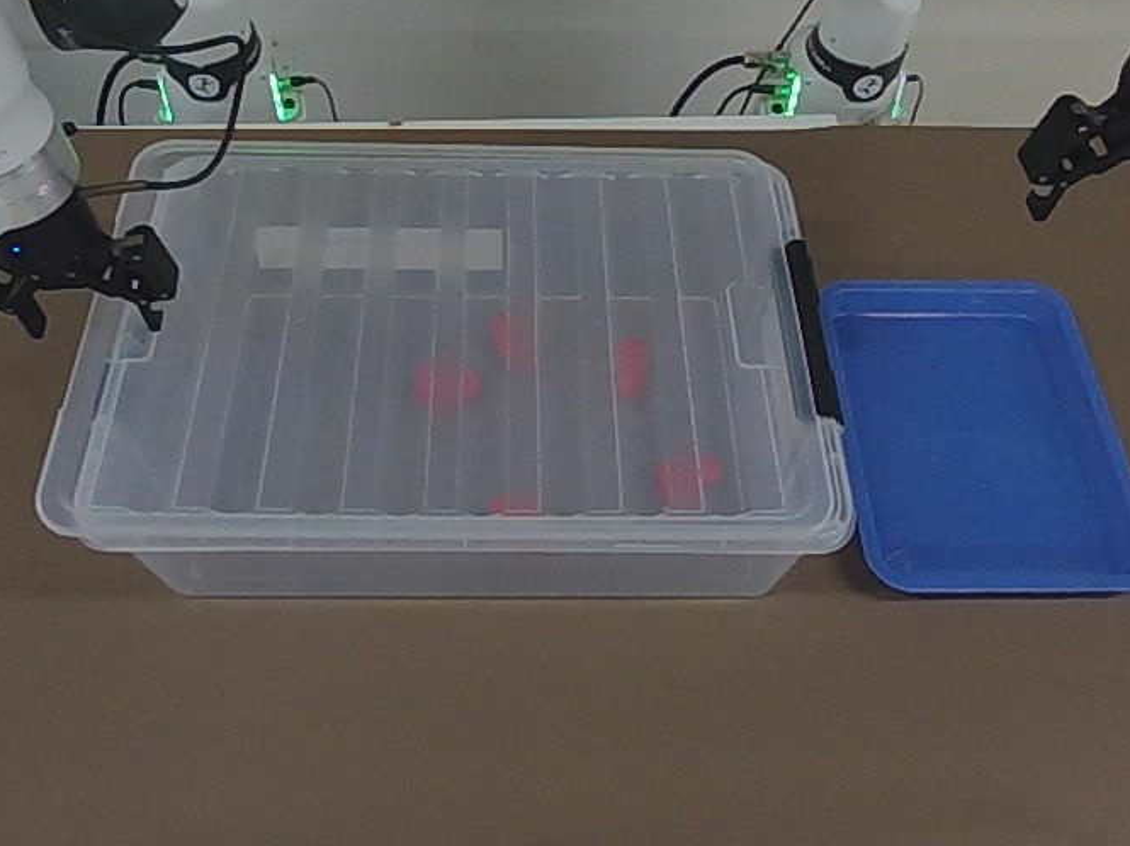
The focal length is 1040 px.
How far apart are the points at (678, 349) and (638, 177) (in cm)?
19.1
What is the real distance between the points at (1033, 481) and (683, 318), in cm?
38.9
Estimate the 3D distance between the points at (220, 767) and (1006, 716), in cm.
63.8
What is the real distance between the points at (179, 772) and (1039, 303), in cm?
92.2
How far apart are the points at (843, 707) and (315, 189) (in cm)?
63.5
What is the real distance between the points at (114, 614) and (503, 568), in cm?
33.5
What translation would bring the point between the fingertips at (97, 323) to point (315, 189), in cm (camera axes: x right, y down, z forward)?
15.1, -12.2, 10.7
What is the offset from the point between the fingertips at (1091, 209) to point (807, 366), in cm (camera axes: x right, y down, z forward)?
-18.6, 11.7, 8.1
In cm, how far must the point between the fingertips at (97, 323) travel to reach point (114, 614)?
25.6
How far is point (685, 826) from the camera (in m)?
0.80
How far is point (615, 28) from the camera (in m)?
1.92
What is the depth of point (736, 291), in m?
0.89
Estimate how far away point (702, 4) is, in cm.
187.6
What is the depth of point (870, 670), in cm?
87.8
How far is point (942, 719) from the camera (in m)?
0.86
